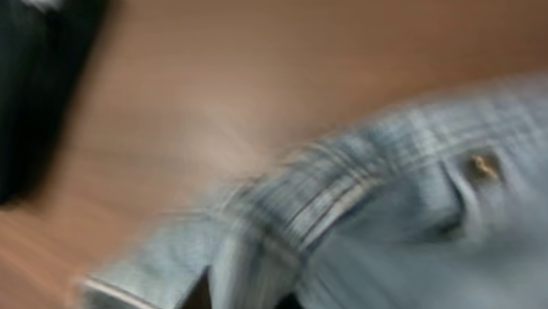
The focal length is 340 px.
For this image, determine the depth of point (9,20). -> approximately 33.4 centimeters
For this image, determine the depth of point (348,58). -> approximately 22.5 centimeters
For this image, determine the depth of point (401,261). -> approximately 19.1 centimeters
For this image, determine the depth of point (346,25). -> approximately 22.9 centimeters
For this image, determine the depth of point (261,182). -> approximately 23.3 centimeters
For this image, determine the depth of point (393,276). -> approximately 19.1 centimeters
